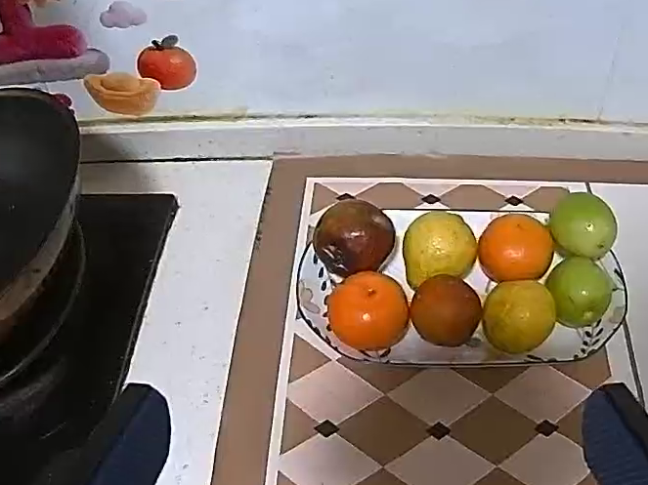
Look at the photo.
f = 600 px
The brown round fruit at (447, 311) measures 5.3 cm across.
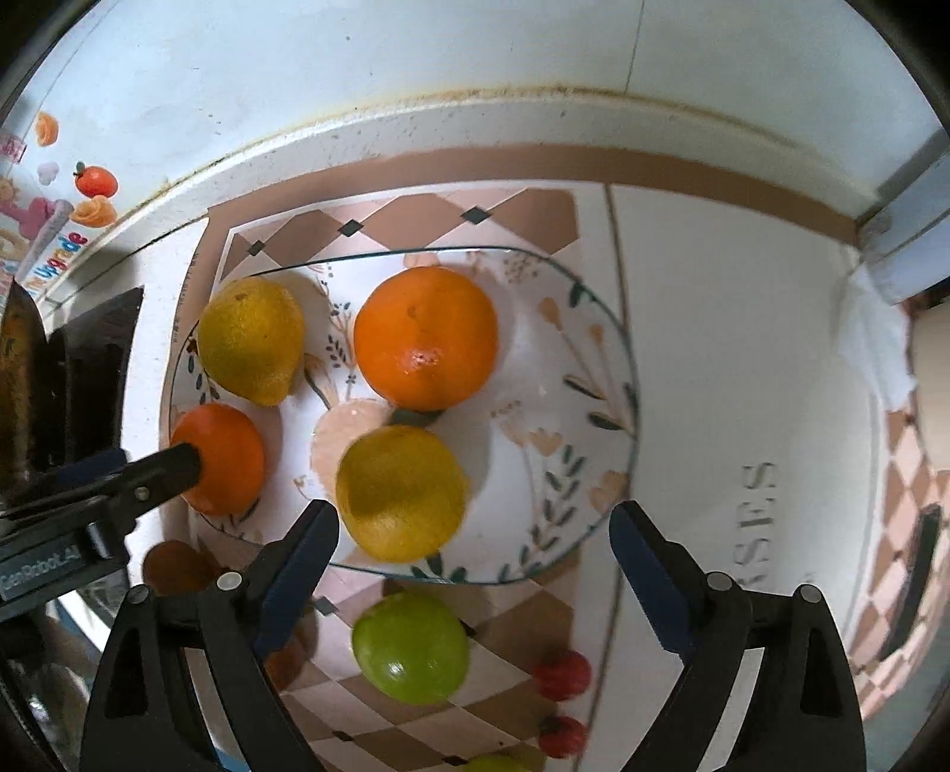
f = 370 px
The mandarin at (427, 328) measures 6.0 cm across.
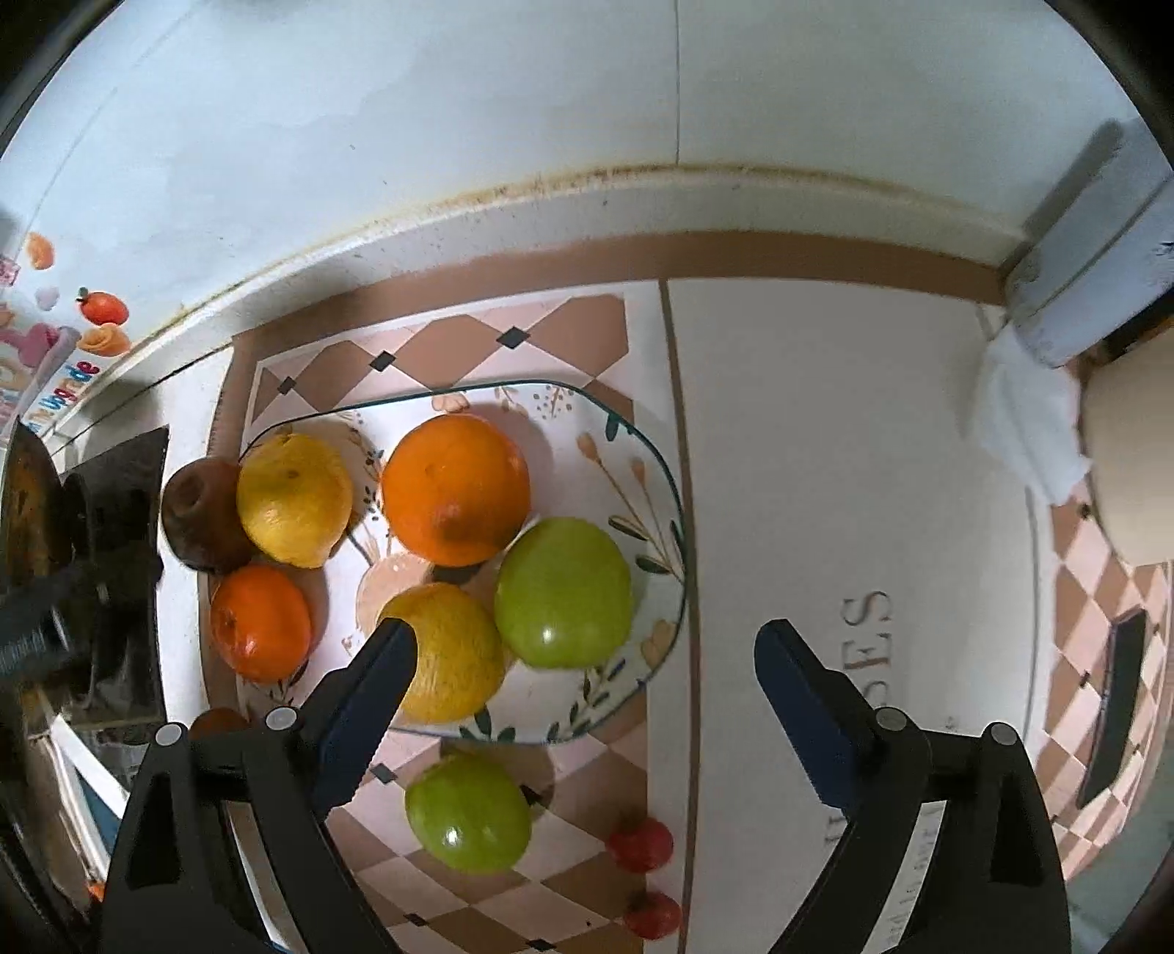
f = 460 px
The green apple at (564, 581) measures 4.8 cm across.
